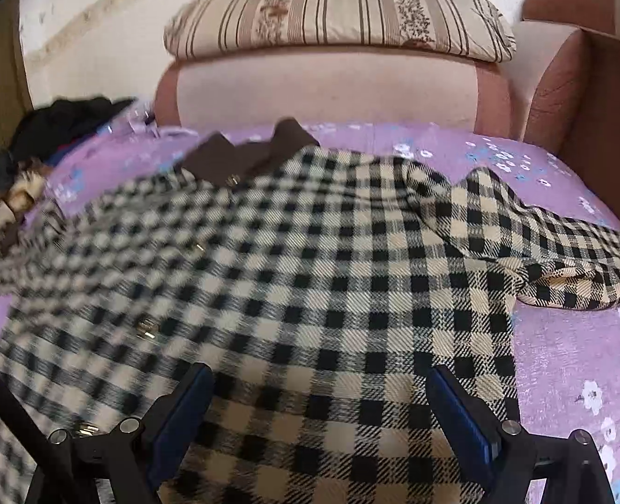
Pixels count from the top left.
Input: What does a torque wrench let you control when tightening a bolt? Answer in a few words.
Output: How much torque is applied
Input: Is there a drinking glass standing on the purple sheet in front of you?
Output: No, there isn't one.
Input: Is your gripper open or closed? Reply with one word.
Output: Open
Input: the depth at the spot near (278, 268)? (Unit: cm) Return JSON.
Output: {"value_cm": 20.7}
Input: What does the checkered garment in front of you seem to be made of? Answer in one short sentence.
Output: It seems to be made of woven fabric.
